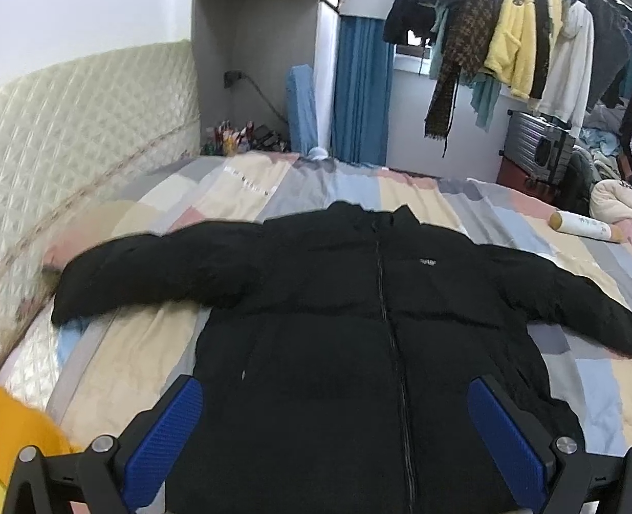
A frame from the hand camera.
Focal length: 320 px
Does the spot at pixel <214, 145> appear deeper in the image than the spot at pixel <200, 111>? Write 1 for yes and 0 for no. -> 1
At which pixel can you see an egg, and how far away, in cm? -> not in the image
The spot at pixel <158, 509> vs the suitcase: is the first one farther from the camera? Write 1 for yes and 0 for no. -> 0
